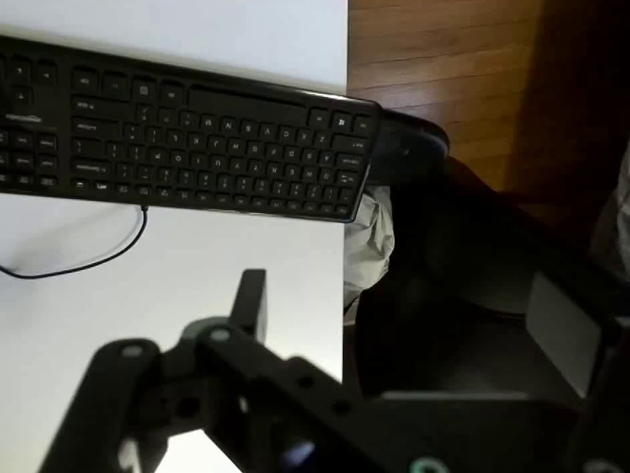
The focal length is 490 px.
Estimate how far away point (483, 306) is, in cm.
69.6
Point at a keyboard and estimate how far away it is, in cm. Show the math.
Pixel: (19, 117)
Edges: (105, 201), (129, 59)
Apparent size = √((129 − 105)² + (201 − 59)²) = 144 px
Actual size ≈ 13.4 cm
Depth = focal length × actual size ÷ apparent size = 490 × 13.4 ÷ 144 = 45.6 cm
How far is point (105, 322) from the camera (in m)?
0.571
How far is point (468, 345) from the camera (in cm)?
72.1
